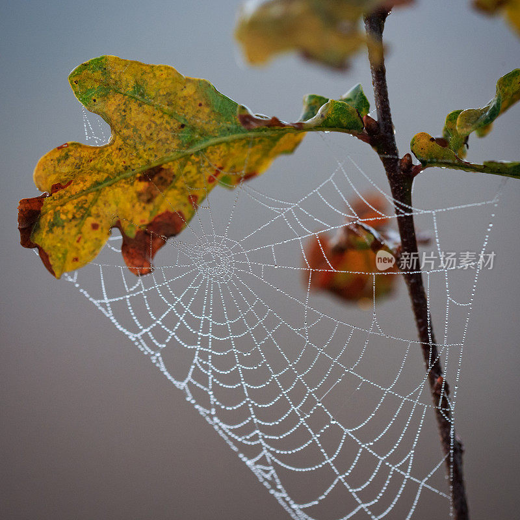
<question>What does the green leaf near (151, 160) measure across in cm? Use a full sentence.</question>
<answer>The estimated width of the green leaf near (151, 160) is 4.3 centimeters.</answer>
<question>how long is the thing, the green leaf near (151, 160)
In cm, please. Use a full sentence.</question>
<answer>The longest side of the green leaf near (151, 160) is approximately 8.0 centimeters.</answer>
